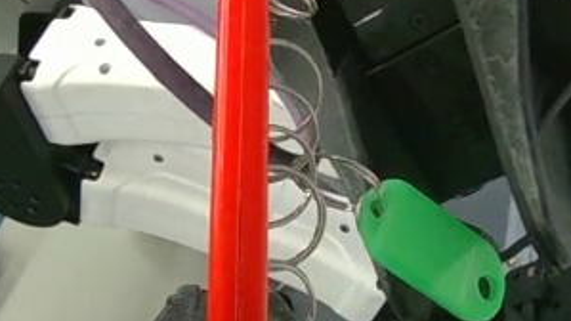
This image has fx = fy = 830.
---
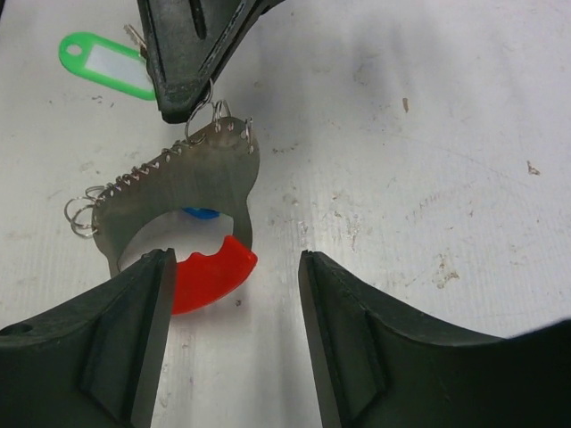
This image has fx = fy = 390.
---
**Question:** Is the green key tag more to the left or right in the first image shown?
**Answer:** Right.

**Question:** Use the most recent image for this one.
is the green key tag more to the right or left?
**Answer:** Left.

